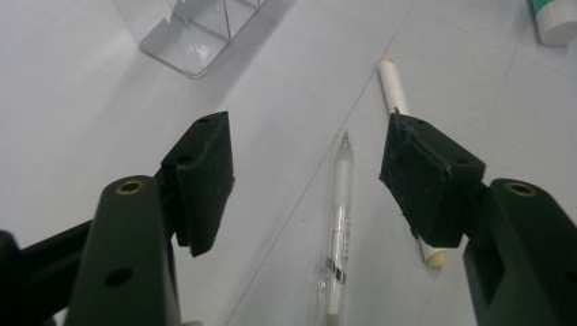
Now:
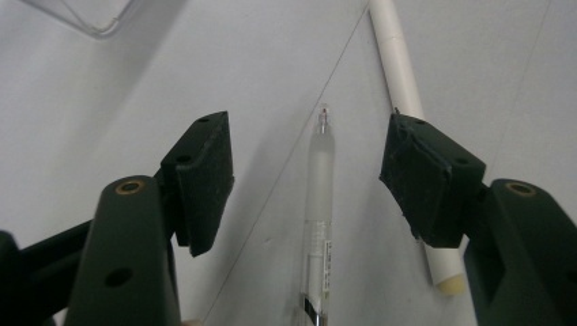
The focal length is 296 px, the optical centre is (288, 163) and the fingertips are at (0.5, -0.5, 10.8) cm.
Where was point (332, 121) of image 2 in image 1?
[352, 141]
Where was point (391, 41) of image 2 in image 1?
[393, 90]
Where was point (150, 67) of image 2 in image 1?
[226, 99]
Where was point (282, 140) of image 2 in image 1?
[315, 152]
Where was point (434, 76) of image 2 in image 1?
[425, 116]
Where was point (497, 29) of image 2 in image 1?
[470, 86]
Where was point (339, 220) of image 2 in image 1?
[355, 211]
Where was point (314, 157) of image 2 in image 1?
[338, 163]
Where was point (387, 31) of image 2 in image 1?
[391, 84]
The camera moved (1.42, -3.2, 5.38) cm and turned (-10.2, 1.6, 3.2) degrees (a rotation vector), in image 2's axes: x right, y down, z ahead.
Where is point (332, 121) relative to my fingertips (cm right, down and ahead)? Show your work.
Match in image 1: (352, 141)
Lens distortion: small
Without the rotation = (352, 141) rotated by (10.2, -1.6, -3.2) degrees = (342, 84)
Parallax in y = 84 - 121 = -37 px
Pixels from centre = 84 - 163 = -79 px
Depth = (focal length * move down - pixels from centre * move ahead) / parallax = (296 * (-3.2) - (-79) * 5.38) / (-37) = (-947.2 - (-425.02)) / (-37) = -522.18 / (-37) = 14.1 cm
Right of the camera = (x - centre x) * depth / focal length = (332 - 288) * 14.1 / 296 = 2.1 cm
Down from the camera = (y - centre y) * depth / focal length = (121 - 163) * 14.1 / 296 = -2.0 cm
Offset = (right, down, depth) - fingertips = (2.1, -2.0, 14.1) - (0.5, -0.5, 10.8) = (1.6, -1.5, 3.3) cm
Between the fingers? no
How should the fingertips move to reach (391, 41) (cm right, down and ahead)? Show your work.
Match in image 1: (393, 90)
Lens distortion: small
Without the rotation = (393, 90) rotated by (10.2, -1.6, -3.2) degrees = (384, 26)
Parallax in y = 26 - 41 = -15 px
Pixels from centre = 26 - 163 = -137 px
Depth = (focal length * move down - pixels from centre * move ahead) / parallax = (296 * (-3.2) - (-137) * 5.38) / (-15) = (-947.2 - (-737.06)) / (-15) = -210.14 / (-15) = 14.0 cm
Right of the camera = (x - centre x) * depth / focal length = (391 - 288) * 14.0 / 296 = 4.9 cm
Down from the camera = (y - centre y) * depth / focal length = (41 - 163) * 14.0 / 296 = -5.8 cm
Offset = (right, down, depth) - fingertips = (4.9, -5.8, 14.0) - (0.5, -0.5, 10.8) = (4.4, -5.3, 3.2) cm
Between the fingers? no
